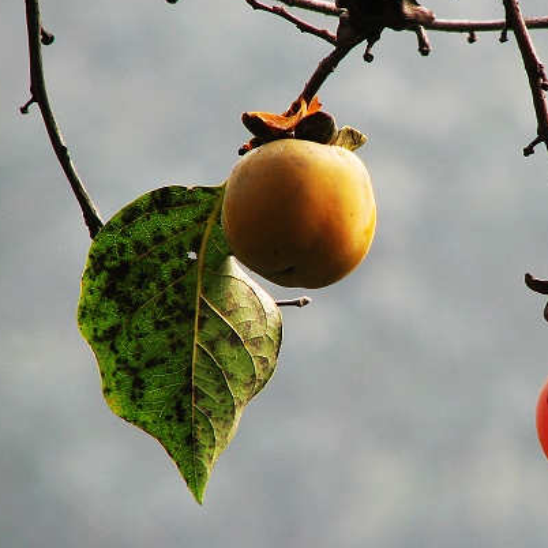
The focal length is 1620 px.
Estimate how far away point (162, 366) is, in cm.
55.6
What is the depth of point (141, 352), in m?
0.56
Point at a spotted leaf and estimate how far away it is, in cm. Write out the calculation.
Position in the image: (176, 325)
Opposite edges: (151, 191), (201, 502)
Span in the image = sqrt((201 - 151)^2 + (502 - 191)^2) = 315 px
True span: about 10.9 cm
Depth = focal length * true span / span in the image = 1620 * 10.9 / 315 = 56.1 cm
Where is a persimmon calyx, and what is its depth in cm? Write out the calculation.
Position in the image: (299, 127)
Opposite edges: (241, 123), (366, 137)
Span in the image = sqrt((366 - 241)^2 + (137 - 123)^2) = 126 px
True span: about 4.1 cm
Depth = focal length * true span / span in the image = 1620 * 4.1 / 126 = 52.7 cm
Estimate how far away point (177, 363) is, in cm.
55.8
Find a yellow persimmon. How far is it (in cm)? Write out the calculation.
Position in the image: (299, 211)
Opposite edges: (225, 192), (374, 231)
Span in the image = sqrt((374 - 225)^2 + (231 - 192)^2) = 154 px
True span: about 4.9 cm
Depth = focal length * true span / span in the image = 1620 * 4.9 / 154 = 51.5 cm
